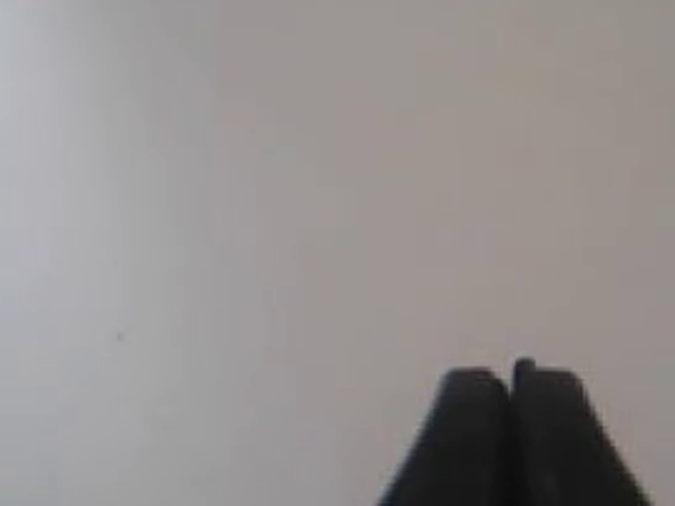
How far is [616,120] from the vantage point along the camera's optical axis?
326 mm

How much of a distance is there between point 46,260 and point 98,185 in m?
0.026

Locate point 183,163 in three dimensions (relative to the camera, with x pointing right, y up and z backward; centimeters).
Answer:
(-4.1, 2.4, -33.2)

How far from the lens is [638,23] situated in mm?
354

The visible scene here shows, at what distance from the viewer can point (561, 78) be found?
34.0 centimetres

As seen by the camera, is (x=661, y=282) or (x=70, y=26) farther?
(x=70, y=26)

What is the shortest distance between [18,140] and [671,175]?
175 millimetres

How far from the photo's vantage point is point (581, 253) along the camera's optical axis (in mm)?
296

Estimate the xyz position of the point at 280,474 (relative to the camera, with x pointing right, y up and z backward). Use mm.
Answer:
(-11, -46, -265)

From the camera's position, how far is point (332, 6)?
1.226 ft

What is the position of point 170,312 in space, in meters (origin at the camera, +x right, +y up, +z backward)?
(-0.039, -0.014, -0.298)

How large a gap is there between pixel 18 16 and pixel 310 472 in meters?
0.191

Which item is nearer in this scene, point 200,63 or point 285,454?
point 285,454

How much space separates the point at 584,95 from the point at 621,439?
11.2 cm

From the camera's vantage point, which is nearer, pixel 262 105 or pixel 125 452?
pixel 125 452

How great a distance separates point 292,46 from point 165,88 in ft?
0.127

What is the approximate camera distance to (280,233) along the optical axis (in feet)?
1.023

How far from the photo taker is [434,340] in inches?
11.17

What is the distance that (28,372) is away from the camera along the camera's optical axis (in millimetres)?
291

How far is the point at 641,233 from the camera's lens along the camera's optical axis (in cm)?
29.9

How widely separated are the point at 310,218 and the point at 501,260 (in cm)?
5.1
